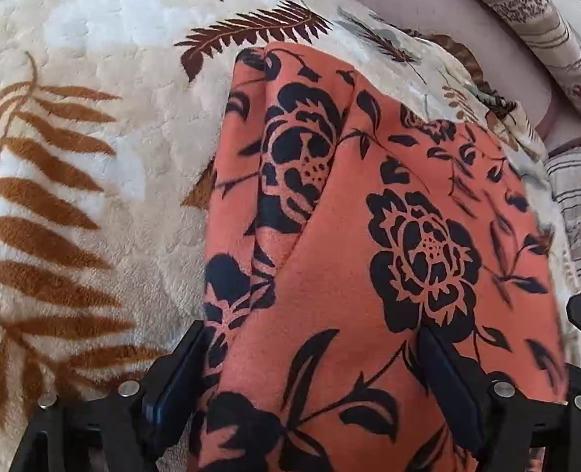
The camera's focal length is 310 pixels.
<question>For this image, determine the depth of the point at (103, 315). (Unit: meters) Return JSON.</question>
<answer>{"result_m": 0.087}</answer>
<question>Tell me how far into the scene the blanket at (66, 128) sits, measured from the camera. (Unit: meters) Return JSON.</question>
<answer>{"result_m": 0.102}</answer>
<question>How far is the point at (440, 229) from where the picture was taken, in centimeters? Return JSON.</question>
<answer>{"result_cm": 13.3}</answer>
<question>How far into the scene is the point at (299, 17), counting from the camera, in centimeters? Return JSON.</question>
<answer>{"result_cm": 25.2}</answer>
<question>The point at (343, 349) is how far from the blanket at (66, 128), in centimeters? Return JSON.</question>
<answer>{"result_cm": 14.2}</answer>
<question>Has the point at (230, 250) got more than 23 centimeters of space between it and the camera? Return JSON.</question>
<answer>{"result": false}</answer>
